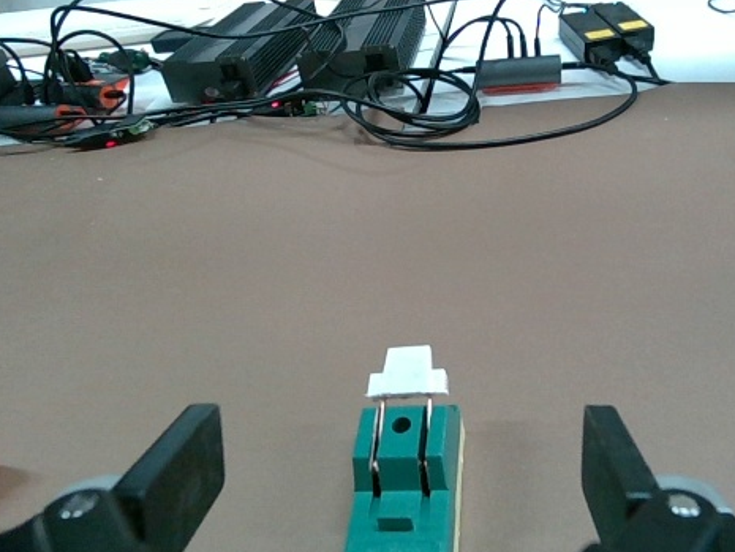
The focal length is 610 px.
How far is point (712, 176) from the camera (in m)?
0.486
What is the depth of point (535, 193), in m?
0.497
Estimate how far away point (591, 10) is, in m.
0.789
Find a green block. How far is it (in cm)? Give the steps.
Location: (402, 532)
Edges: (354, 494), (457, 499)
Span in the image = √((457 - 354)² + (499 - 494)²) = 103 px
True span ≈ 4.5 cm
Depth = focal length × true span / span in the image = 610 × 4.5 / 103 = 26.7 cm
